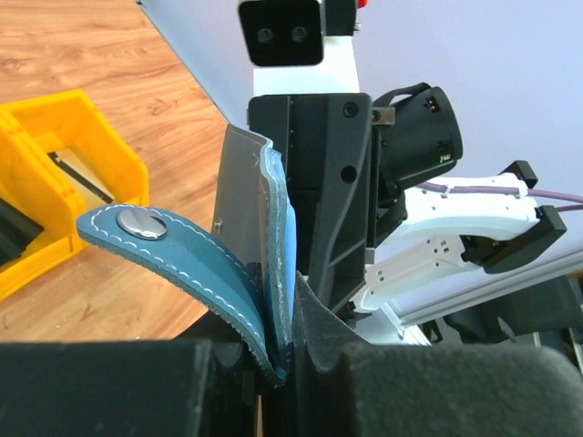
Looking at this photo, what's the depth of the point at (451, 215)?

roughly 0.388 metres

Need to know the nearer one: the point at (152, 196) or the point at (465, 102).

the point at (152, 196)

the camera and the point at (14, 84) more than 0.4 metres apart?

yes

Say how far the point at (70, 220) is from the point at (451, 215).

roughly 0.411 metres

